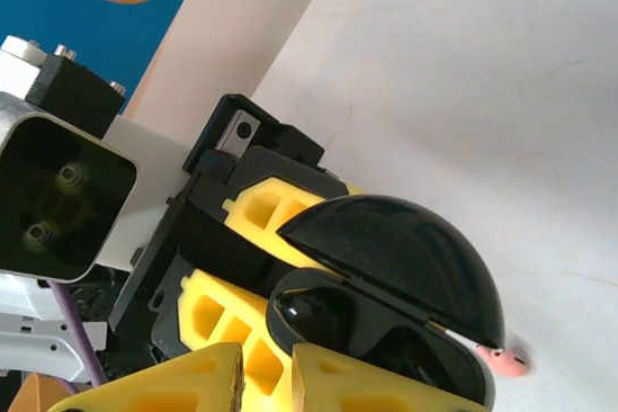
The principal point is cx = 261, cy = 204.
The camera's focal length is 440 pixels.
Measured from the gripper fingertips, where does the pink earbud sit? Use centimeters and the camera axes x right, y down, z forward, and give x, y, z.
(14.9, 6.4, 18.0)
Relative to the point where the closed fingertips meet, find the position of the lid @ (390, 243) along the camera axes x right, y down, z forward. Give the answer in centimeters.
(2.2, -2.7, -1.3)
